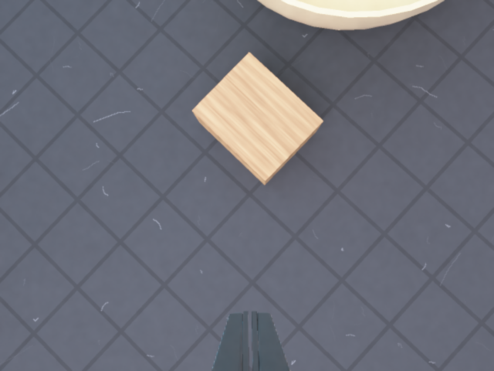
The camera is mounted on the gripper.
Based on the wrist camera, what up or down move of the end effector aligns it with the block? Measure in cm. Tell me briefly.

That's 3.2 centimetres up, gripper frame.

What distance is the block from the camera at? Measure in cm. Tell me briefly.

It's about 23.1 centimetres away.

Estimate the left/right move needed to align the gripper with the block. Measure in cm. Tell me briefly.

0.6 centimetres to the right, more or less.

